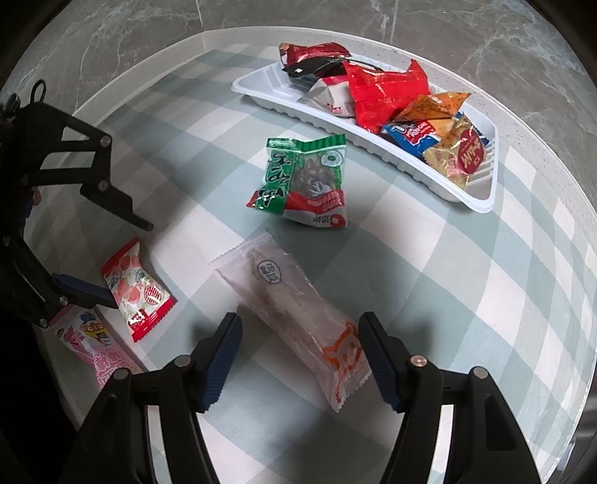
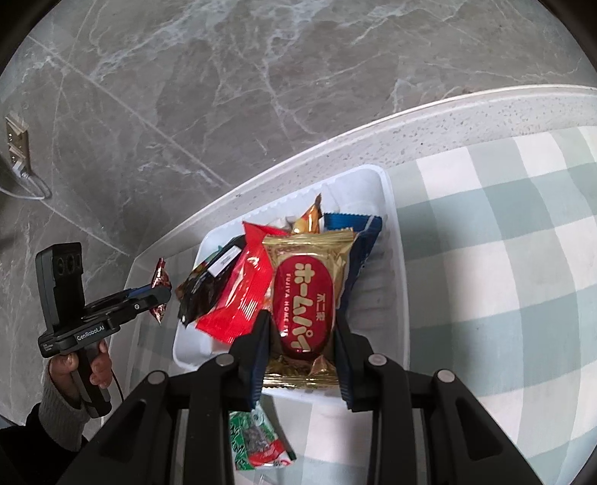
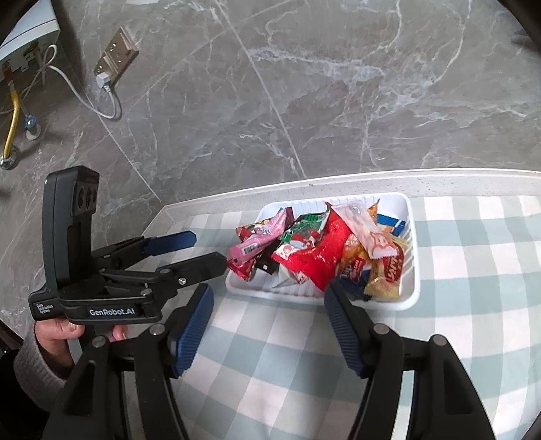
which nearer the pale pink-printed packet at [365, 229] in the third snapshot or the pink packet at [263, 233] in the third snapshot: the pale pink-printed packet
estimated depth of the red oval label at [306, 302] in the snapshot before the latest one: 10.0 cm
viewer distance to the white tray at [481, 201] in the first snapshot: 12.3 cm
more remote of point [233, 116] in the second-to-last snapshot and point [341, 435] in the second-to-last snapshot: point [233, 116] in the second-to-last snapshot
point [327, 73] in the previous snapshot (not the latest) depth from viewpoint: 15.2 cm
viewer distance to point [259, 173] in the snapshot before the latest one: 26.0 cm
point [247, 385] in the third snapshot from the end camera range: 11.4 cm
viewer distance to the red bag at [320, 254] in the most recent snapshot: 26.9 cm
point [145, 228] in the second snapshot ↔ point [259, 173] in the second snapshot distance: 28.9 cm
